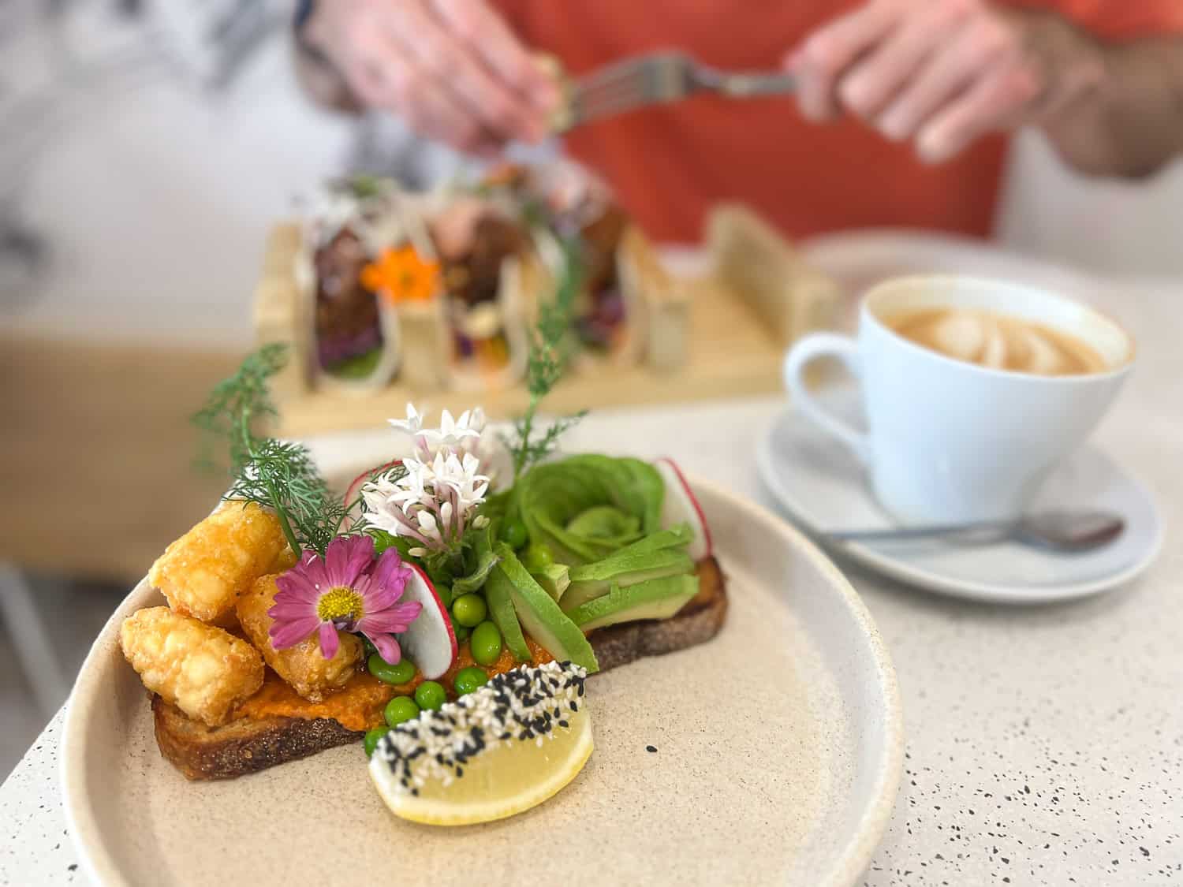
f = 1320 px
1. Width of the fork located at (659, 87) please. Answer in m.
0.024 m
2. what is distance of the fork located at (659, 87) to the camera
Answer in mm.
646 mm
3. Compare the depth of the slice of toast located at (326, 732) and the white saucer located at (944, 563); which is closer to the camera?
the slice of toast
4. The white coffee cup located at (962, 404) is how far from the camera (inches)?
18.1 in
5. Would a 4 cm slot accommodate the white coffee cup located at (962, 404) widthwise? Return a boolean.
false
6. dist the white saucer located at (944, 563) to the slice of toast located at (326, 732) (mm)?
229 mm
